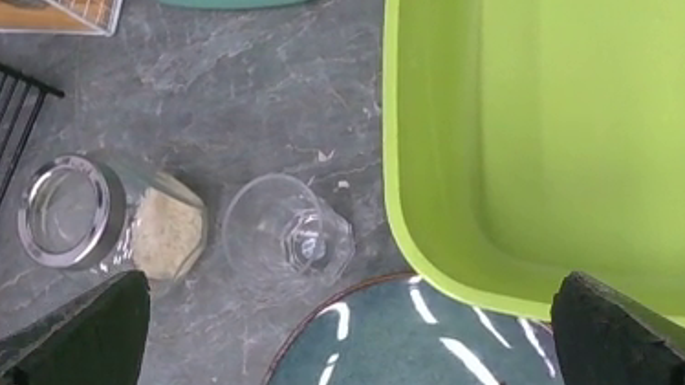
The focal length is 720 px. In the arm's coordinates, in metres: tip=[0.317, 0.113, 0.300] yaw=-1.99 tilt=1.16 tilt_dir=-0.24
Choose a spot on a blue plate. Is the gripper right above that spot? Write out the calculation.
Blue plate: pixel (394, 362)
Going straight down, the gripper lands at: (533, 344)
Offset right in the image: about -0.082 m
Offset up in the image: about -0.008 m
Image right, in the arm's axes = (cos(yaw), sin(yaw)) = (cos(-1.99), sin(-1.99)) = (-0.407, -0.913)
Image up, in the arm's axes = (-sin(yaw), cos(yaw)) = (0.913, -0.407)
Move = offset right * image right + offset up * image up = -0.082 * (-0.407, -0.913) + (-0.008) * (0.913, -0.407) = (0.026, 0.078) m
Goal = tip + move = (0.317, 0.113) + (0.026, 0.078) = (0.343, 0.191) m
Distance to move = sqrt(0.026^2 + 0.078^2) = 0.082 m
Lined up (within 0.02 m)? 0.082 >= 0.02, so no
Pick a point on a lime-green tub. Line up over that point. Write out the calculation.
Lime-green tub: pixel (667, 0)
Going straight down, the gripper lands at: (533, 344)
Offset right in the image: about 0.091 m
Offset up in the image: about 0.194 m
Image right, in the arm's axes = (cos(yaw), sin(yaw)) = (cos(-1.99), sin(-1.99)) = (-0.407, -0.913)
Image up, in the arm's axes = (-sin(yaw), cos(yaw)) = (0.913, -0.407)
Move = offset right * image right + offset up * image up = 0.091 * (-0.407, -0.913) + 0.194 * (0.913, -0.407) = (0.140, -0.162) m
Goal = tip + move = (0.317, 0.113) + (0.140, -0.162) = (0.457, -0.049) m
Distance to move = sqrt(0.140^2 + (-0.162)^2) = 0.214 m
Lined up before the move (within 0.02 m)? 0.214 >= 0.02, so no
